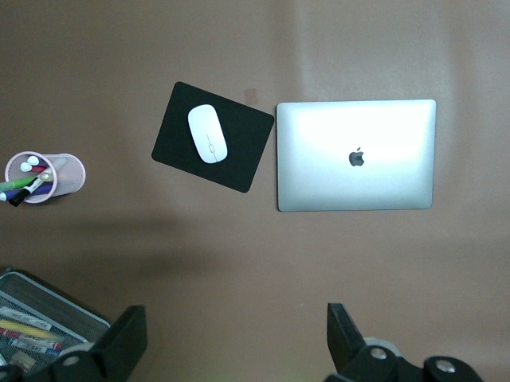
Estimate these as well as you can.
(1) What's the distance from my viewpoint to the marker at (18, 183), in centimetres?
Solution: 51.7 cm
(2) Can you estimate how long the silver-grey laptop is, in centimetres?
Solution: 30.2 cm
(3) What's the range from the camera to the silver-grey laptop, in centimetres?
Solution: 59.7 cm
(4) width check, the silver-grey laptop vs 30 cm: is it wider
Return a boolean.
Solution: False
